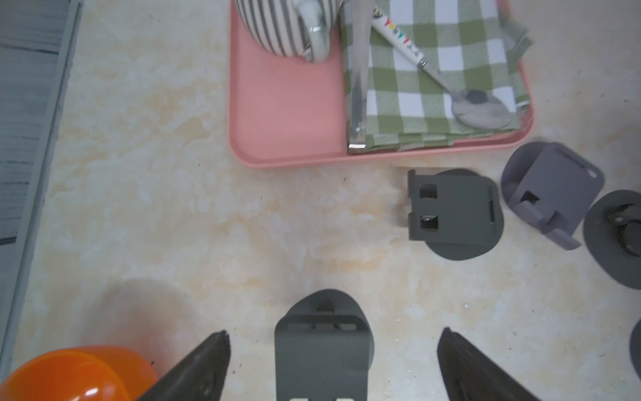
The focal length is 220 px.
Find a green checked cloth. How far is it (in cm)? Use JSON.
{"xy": [459, 32], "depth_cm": 23.3}
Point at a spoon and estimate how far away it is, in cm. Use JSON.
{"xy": [479, 110], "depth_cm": 21.4}
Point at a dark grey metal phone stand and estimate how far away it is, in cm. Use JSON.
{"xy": [551, 182], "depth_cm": 20.1}
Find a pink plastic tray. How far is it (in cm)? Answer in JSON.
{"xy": [285, 113], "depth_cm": 23.6}
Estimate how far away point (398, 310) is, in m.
0.203
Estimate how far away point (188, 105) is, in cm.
24.4
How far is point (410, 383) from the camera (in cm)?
19.3
